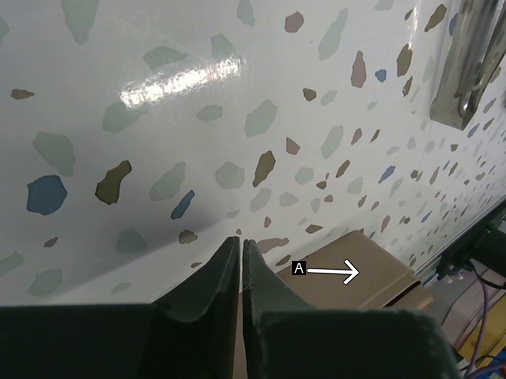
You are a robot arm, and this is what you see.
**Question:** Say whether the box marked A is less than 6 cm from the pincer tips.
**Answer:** Nope.

